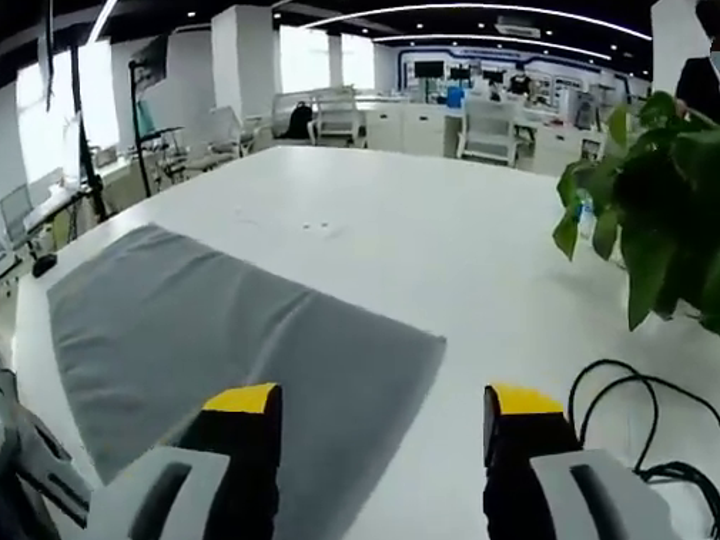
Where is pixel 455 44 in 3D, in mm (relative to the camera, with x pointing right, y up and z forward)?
(2145, 5141, 5207)

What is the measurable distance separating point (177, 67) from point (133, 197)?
126.82 inches

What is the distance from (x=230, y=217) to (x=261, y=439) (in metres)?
0.60

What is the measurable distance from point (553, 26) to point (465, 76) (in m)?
2.32

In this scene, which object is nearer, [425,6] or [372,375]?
[372,375]

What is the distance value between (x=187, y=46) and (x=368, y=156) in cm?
516.9

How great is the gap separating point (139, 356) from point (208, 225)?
35.4 cm

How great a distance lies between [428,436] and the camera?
212 millimetres

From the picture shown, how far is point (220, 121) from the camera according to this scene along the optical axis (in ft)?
10.04

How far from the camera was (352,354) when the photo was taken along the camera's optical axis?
0.29 m

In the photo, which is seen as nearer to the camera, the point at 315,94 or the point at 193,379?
the point at 193,379

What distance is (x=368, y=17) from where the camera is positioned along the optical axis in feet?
15.60

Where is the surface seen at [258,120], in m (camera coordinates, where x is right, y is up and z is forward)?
(-1.385, 1.990, 3.528)

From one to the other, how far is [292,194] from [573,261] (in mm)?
595

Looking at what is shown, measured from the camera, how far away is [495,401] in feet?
0.30

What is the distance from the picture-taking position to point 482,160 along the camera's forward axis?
2.29m

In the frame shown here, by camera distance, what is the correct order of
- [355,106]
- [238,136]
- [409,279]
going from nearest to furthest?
1. [409,279]
2. [355,106]
3. [238,136]

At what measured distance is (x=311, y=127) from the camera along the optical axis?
2.60 meters

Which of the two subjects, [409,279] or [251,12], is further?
[251,12]

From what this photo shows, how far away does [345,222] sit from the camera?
20.89 inches

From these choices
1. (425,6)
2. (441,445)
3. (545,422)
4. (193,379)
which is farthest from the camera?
(425,6)

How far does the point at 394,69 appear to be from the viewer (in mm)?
5799

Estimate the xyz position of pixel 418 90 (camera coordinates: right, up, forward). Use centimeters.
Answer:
(117.4, 367.4, 529.6)
